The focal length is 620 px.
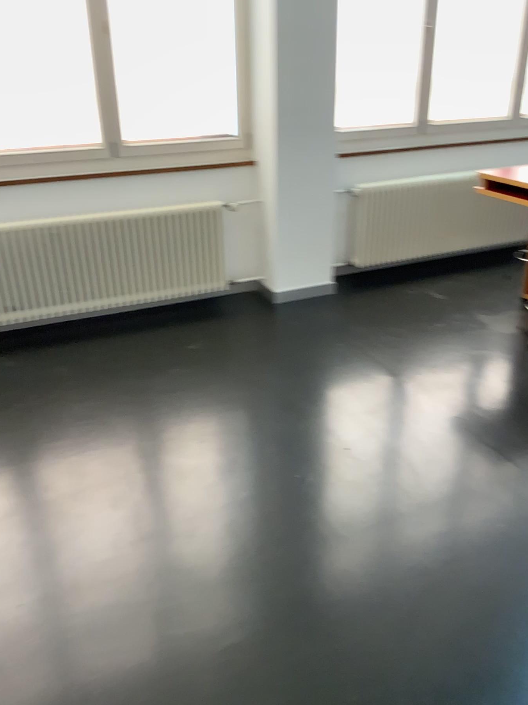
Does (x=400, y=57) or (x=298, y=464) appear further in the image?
(x=400, y=57)

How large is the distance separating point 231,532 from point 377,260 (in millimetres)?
2919

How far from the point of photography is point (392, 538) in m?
2.20

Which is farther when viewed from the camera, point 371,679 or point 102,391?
point 102,391

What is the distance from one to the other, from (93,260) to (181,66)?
4.37 feet

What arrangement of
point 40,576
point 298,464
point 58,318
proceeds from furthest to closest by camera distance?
point 58,318 > point 298,464 > point 40,576

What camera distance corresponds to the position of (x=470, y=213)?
4.80 meters

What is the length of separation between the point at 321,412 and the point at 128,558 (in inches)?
47.3

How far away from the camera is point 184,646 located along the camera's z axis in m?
1.81

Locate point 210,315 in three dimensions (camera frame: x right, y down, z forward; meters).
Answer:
(-0.35, -0.24, 4.10)

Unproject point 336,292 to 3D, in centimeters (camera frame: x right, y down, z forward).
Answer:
(52, -44, 450)

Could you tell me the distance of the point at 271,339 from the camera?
3751 mm

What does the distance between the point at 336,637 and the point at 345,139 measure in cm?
350

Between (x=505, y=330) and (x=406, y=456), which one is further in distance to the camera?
(x=505, y=330)

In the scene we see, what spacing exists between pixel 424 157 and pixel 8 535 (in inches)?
152

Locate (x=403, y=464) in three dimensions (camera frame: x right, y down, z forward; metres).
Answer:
(0.58, 0.47, 2.59)

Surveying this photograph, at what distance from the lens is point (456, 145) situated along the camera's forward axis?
15.5 feet

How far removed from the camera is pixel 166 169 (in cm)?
396

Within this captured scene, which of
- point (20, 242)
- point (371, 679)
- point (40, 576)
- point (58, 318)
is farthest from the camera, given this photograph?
point (58, 318)

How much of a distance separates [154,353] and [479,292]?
238 cm

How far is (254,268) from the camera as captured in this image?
4.47 meters

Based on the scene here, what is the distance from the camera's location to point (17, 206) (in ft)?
12.0

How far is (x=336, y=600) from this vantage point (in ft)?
6.41
